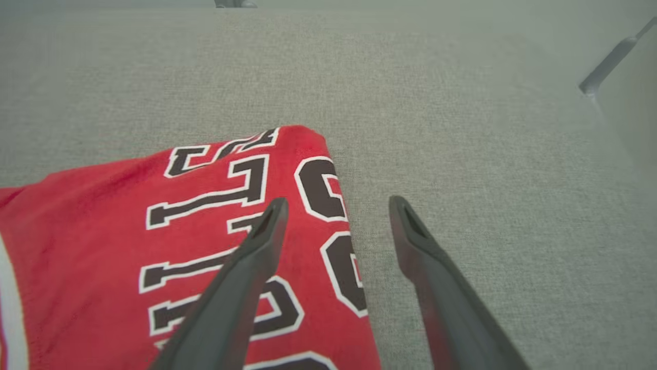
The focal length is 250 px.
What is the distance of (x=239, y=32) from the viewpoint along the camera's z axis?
0.871 ft

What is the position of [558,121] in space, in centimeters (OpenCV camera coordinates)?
(21.1, -5.7, 22.2)

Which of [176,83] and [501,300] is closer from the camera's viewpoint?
[501,300]

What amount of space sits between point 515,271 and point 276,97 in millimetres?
216

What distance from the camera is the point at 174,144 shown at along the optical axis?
18.4 cm

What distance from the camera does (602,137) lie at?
213mm

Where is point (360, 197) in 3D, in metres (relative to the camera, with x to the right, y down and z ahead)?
(0.023, 0.009, 0.174)

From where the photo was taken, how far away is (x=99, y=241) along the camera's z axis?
0.145m

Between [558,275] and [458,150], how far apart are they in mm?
106

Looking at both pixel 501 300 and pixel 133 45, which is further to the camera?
pixel 133 45

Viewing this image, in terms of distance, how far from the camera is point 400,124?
21.1 centimetres

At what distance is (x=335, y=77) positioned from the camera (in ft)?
0.770

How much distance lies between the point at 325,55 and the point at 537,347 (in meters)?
0.278

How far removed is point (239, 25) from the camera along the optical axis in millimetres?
273

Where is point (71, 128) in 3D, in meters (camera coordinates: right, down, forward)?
(-0.209, -0.045, 0.198)

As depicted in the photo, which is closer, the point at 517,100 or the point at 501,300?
the point at 501,300

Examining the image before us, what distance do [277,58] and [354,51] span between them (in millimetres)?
78

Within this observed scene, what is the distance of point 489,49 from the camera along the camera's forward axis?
11.15 inches

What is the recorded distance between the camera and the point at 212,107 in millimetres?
206

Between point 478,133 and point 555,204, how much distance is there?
0.252 feet

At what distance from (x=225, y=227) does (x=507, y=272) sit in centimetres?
17.7
